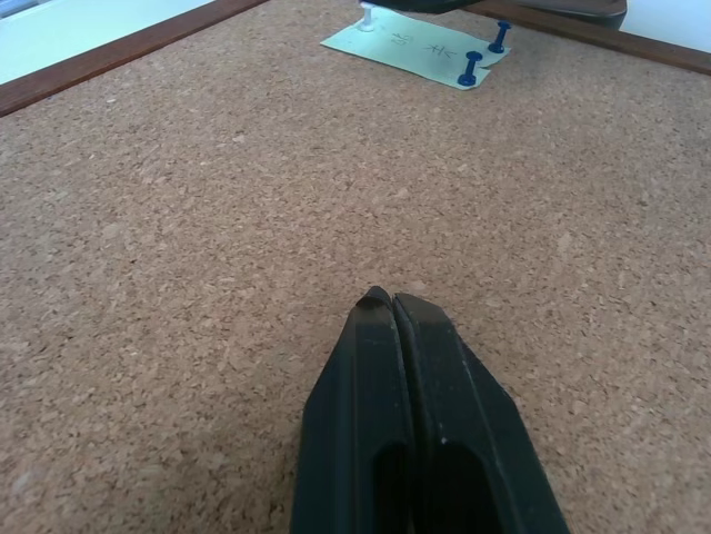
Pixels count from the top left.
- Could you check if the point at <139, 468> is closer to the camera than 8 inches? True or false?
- True.
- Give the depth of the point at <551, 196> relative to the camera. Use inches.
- 5.4 inches.
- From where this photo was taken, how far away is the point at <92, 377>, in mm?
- 95 millimeters.
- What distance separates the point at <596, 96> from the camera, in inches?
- 7.0 inches.
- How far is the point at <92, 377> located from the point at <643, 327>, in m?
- 0.130 meters.
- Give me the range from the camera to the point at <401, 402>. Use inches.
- 2.6 inches.
